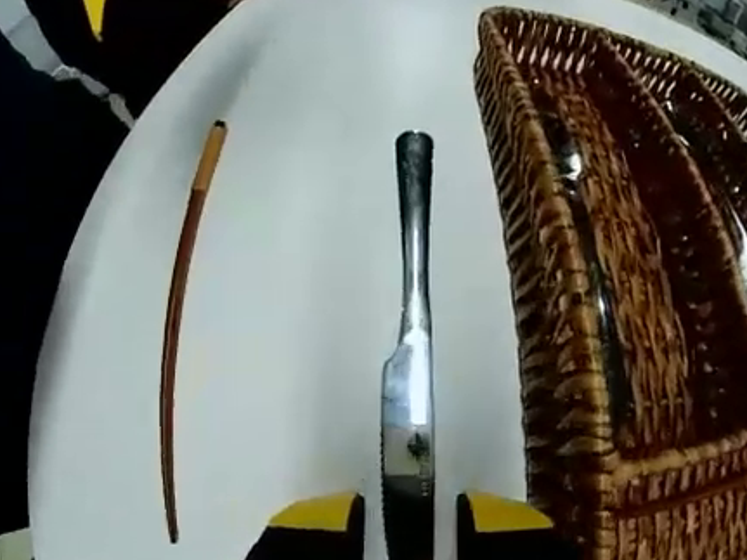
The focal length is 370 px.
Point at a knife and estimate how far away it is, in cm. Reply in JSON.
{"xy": [411, 382], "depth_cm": 13.1}
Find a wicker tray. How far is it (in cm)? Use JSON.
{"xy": [569, 363], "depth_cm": 9.8}
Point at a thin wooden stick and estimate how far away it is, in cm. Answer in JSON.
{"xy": [179, 299], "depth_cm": 15.0}
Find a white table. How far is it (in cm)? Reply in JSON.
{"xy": [300, 137], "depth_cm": 18.3}
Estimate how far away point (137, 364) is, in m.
0.140
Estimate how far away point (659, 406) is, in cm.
12.8
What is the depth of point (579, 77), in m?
0.195
